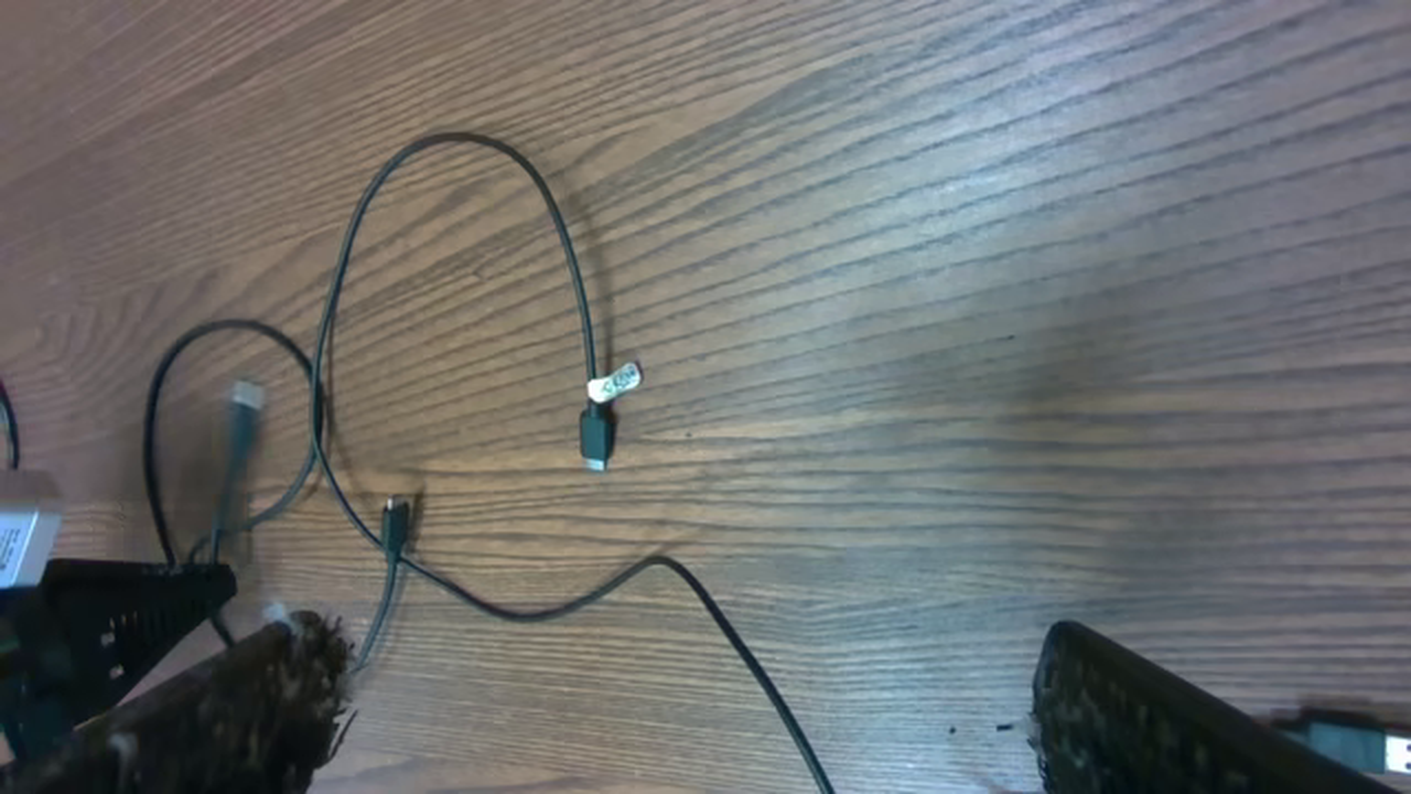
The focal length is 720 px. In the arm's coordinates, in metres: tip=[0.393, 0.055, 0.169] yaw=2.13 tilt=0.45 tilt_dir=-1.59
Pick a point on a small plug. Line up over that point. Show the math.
Small plug: pixel (596, 422)
Where the gripper would land: (886, 405)
Offset right in the picture ≈ -0.116 m
Offset up in the picture ≈ -0.016 m
Picture right, in the arm's axes = (cos(yaw), sin(yaw)) = (cos(2.13), sin(2.13)) = (-0.531, 0.848)
Picture up, in the arm's axes = (-sin(yaw), cos(yaw)) = (-0.848, -0.531)
Move = offset right × picture right + offset up × picture up = -0.116 × (-0.531, 0.848) + (-0.016) × (-0.848, -0.531) = (0.075, -0.090) m
New position = tip + move = (0.393, 0.055) + (0.075, -0.090) = (0.468, -0.035) m
Length of the move = √(0.075² + (-0.090)²) = 0.117 m
Lined up to begin with (within 0.02 m)? 0.117 ≥ 0.02, so no
